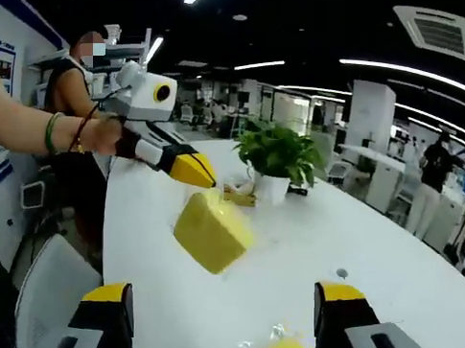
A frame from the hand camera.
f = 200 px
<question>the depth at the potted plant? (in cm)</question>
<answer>71.2</answer>
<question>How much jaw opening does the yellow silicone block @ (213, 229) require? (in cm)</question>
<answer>8.3</answer>
